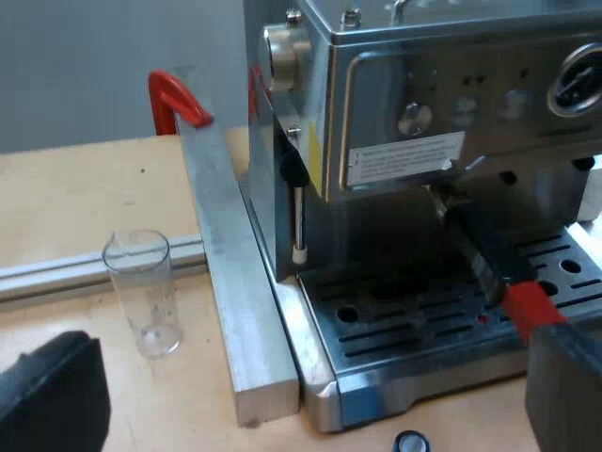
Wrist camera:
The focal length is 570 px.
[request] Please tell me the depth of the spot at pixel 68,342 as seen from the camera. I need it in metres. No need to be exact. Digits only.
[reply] 0.11
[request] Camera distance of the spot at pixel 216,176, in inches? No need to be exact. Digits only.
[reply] 25
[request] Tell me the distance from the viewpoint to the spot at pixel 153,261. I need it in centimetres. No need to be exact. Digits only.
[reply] 49
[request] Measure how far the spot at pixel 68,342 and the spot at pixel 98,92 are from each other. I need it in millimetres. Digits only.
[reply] 1013
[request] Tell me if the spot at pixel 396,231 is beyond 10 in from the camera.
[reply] yep
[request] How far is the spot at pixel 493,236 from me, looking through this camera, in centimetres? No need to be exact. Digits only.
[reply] 35
